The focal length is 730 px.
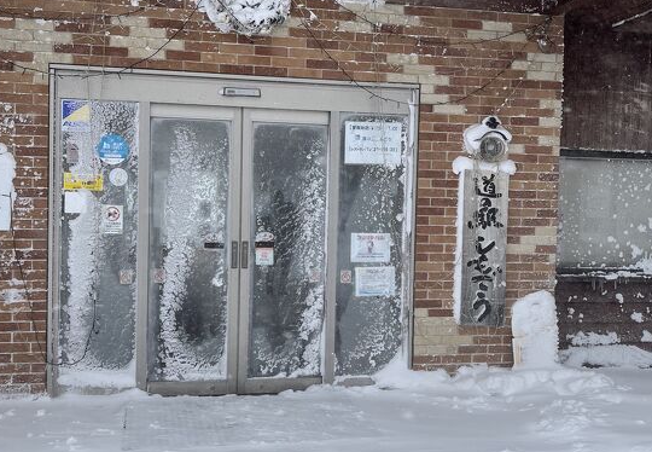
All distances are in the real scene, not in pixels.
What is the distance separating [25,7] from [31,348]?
2540mm

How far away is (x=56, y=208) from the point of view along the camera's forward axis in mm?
5598

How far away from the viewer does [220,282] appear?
19.3 feet

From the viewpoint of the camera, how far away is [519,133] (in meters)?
6.23

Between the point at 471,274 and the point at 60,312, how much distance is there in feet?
10.8

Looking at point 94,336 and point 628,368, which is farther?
point 628,368

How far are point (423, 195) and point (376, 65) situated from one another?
113 centimetres

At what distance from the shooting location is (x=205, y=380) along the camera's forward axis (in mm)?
5872

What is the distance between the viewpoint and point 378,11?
5972mm

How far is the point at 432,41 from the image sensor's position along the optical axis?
6073 millimetres

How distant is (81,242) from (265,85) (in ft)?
6.15

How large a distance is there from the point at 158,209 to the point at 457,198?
2.44 meters

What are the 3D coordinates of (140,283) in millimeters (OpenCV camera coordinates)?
(-1437, 445, 5707)

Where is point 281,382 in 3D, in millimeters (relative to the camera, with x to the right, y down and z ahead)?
(-360, 1277, 5987)

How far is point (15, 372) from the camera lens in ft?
18.1

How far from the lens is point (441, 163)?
6092 millimetres

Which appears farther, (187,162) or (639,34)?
(639,34)

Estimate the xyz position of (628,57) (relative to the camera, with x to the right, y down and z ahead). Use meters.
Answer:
(2.91, -1.62, 7.01)

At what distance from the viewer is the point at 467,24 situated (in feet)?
20.1

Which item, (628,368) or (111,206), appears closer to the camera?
(111,206)

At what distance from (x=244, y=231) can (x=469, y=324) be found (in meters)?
2.03
